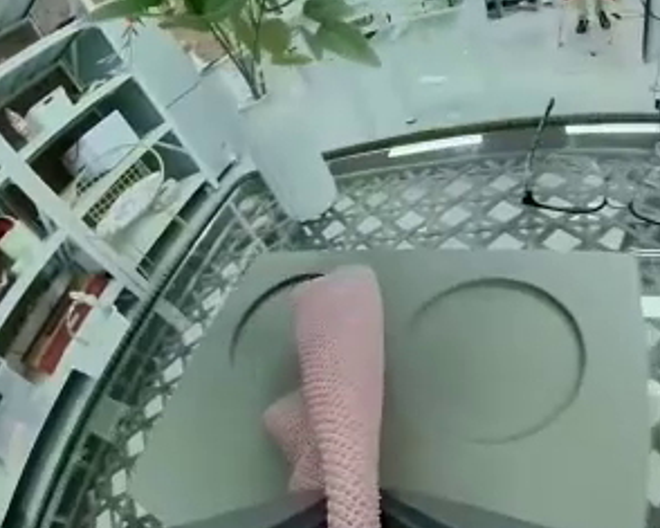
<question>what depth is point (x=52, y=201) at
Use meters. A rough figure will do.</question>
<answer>1.55 meters</answer>
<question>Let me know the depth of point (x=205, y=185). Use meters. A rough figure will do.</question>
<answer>2.54 meters</answer>
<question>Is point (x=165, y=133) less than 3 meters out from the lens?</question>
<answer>yes</answer>
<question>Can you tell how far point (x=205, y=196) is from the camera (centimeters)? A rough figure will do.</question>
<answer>252 centimeters</answer>
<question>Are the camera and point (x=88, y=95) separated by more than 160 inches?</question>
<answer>no</answer>
